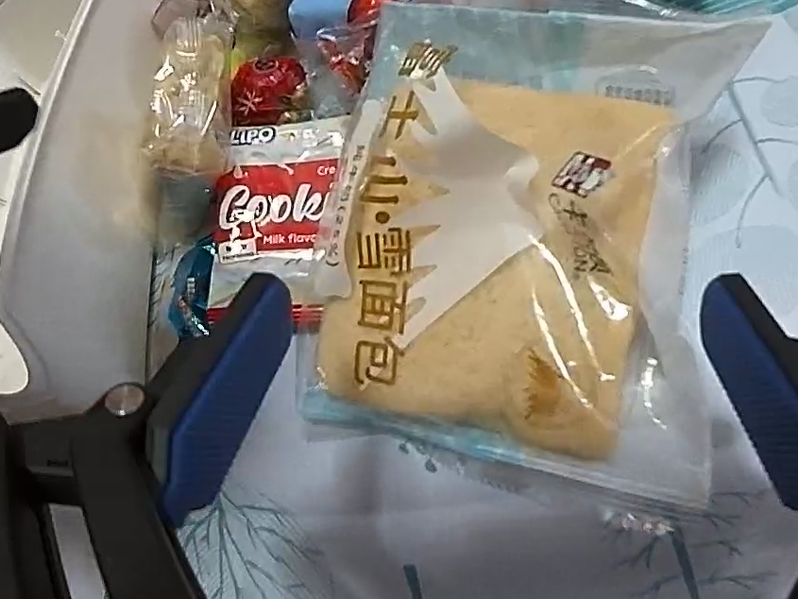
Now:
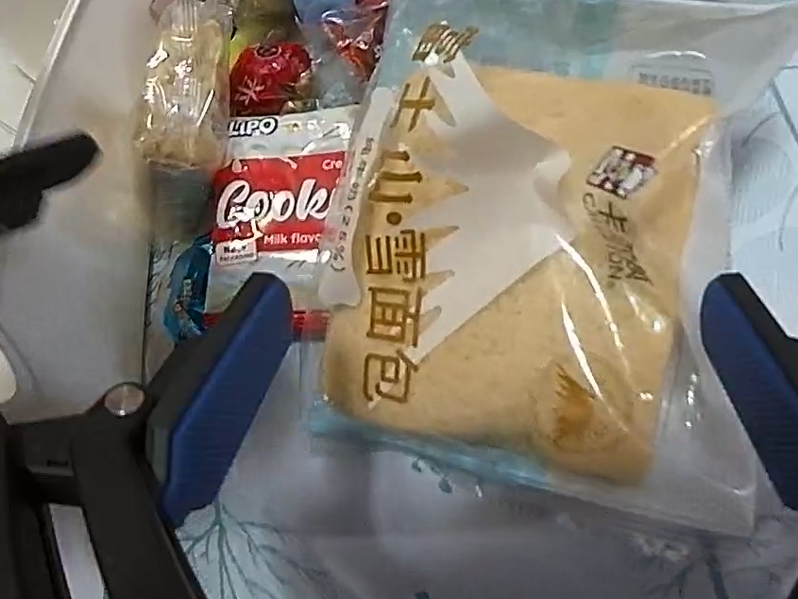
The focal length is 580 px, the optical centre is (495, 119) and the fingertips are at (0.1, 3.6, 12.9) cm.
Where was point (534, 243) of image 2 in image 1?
[507, 239]
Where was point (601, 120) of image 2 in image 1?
[570, 130]
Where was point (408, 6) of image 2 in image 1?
[396, 24]
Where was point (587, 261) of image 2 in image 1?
[555, 255]
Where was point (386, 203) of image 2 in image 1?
[375, 203]
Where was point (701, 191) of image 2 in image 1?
[658, 192]
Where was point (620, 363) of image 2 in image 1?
[585, 347]
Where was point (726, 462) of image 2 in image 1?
[686, 440]
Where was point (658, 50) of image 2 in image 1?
[621, 65]
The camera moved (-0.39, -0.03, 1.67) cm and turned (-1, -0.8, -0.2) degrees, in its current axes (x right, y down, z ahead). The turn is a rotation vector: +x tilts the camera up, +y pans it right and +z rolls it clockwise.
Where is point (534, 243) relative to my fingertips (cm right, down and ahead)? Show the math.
In image 1: (507, 239)
Lens distortion: small
Without the rotation = (507, 239) rotated by (1, 0.8, 0.2) degrees = (515, 229)
Disparity in x = 515 − 534 = -19 px
Pixels from centre = 515 − 495 = 20 px
Depth = (focal length × move right − pixels from centre × move ahead) ÷ disparity = (580 × (-0.39) − 20 × 1.67) ÷ (-19) = (-226.2 − 33.4) ÷ (-19) = -259.6 ÷ (-19) = 13.7 cm
Right of the camera = (x − centre x) × depth ÷ focal length = (534 − 495) × 13.7 ÷ 580 = 0.9 cm
Down from the camera = (y − centre y) × depth ÷ focal length = (243 − 119) × 13.7 ÷ 580 = 2.9 cm
From the fingertips = (right, down, depth) − fingertips = (0.9, 2.9, 13.7) − (0.1, 3.6, 12.9) = (0.8, -0.7, 0.8) cm
Would closing now pinch that exact spot? maybe
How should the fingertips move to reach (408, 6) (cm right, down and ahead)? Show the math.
In image 1: (396, 24)
Lens distortion: small
Without the rotation = (396, 24) rotated by (1, 0.8, 0.2) degrees = (404, 13)
Disparity in y = 13 − 6 = 7 px, too small to triangulate
Depth by eye ≈ 17.9 cm
Right of the camera ≈ -2.8 cm
Down from the camera ≈ -3.6 cm
From the fingertips = (right, down, depth) − fingertips = (-2.8, -3.6, 17.9) − (0.1, 3.6, 12.9) = (-2.9, -7.2, 5.0) cm
Would closing now pinch that exact spot? no
